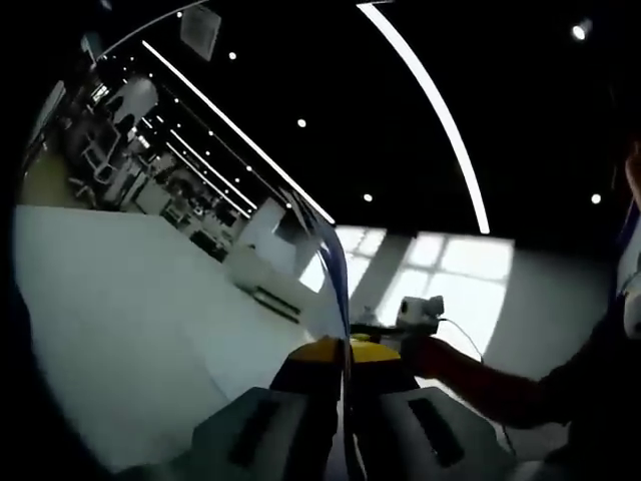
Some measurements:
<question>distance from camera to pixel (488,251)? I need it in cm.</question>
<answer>248 centimetres</answer>
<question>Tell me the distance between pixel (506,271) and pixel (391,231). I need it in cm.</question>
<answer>231 centimetres</answer>
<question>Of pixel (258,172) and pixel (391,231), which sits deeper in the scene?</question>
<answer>pixel (258,172)</answer>
